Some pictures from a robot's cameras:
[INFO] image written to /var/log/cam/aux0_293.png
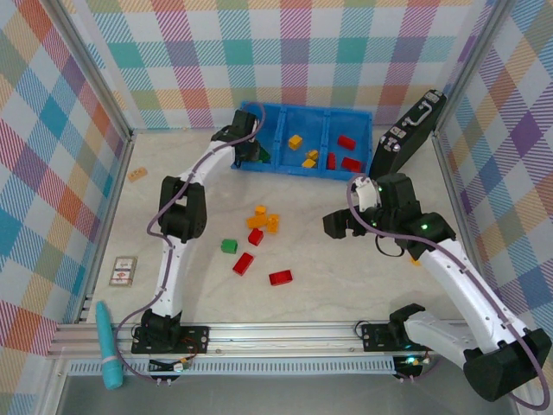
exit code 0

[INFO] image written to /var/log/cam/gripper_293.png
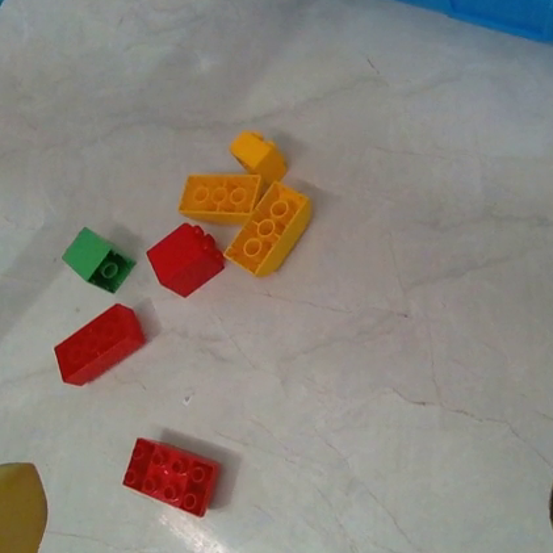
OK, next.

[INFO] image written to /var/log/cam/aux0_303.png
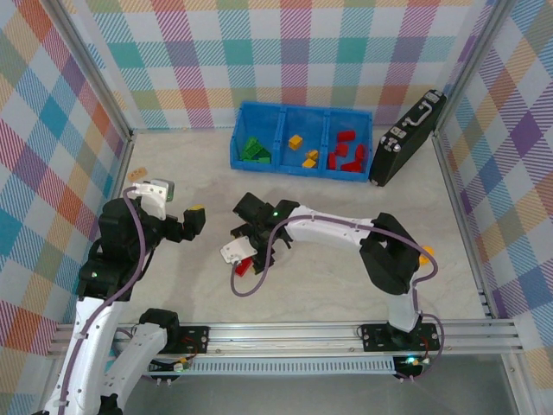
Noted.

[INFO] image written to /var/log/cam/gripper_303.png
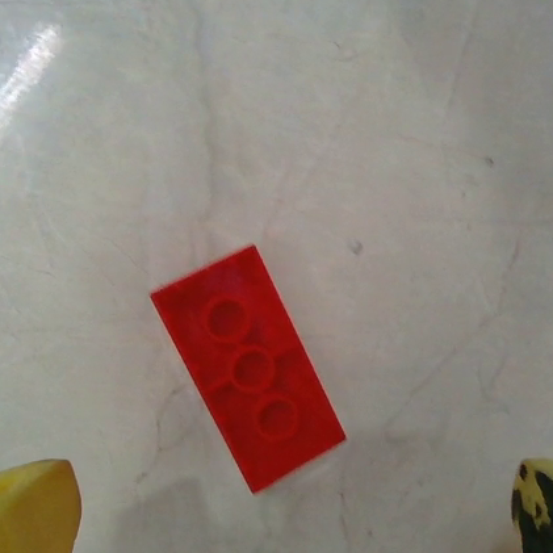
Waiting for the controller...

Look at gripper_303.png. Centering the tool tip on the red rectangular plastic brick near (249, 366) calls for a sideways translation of 0.5 inches left.
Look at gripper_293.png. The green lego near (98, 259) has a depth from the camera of 15.4 inches.
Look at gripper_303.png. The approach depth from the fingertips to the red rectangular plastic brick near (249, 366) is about 2.0 inches.
